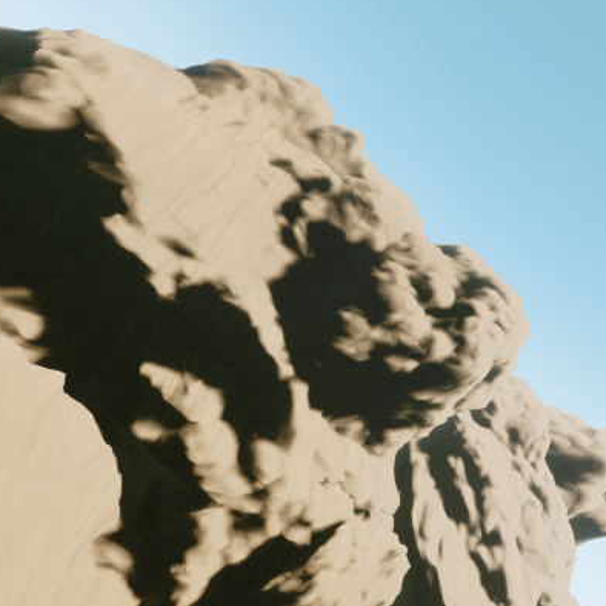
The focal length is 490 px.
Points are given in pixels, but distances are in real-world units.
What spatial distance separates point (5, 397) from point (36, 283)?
35.8 feet

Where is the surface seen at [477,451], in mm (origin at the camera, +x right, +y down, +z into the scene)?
(19697, 16742, 52776)

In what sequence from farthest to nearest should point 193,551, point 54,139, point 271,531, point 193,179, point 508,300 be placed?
point 508,300, point 193,179, point 54,139, point 271,531, point 193,551

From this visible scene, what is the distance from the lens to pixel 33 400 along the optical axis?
2150 centimetres

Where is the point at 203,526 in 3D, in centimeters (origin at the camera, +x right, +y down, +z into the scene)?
(-535, 1217, 2547)

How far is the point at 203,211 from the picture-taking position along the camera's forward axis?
32453 millimetres

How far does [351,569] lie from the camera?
1086 inches

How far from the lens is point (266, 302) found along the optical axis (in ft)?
105

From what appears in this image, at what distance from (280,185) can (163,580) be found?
27.3 meters

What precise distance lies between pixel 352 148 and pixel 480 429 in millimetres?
35464

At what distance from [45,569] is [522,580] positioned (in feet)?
144

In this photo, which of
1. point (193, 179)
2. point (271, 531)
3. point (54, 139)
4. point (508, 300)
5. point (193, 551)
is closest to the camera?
point (193, 551)

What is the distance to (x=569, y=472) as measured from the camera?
224ft

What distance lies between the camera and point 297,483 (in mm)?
27984

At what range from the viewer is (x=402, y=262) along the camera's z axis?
123ft

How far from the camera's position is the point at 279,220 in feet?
121

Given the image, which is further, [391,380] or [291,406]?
[391,380]

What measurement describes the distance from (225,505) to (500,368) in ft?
90.2

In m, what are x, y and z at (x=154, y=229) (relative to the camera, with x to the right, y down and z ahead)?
(-8.57, -4.05, 29.95)

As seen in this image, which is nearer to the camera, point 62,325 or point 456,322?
point 62,325

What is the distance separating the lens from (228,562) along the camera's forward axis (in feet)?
85.5

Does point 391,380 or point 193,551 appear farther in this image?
point 391,380

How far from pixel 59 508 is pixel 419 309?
950 inches
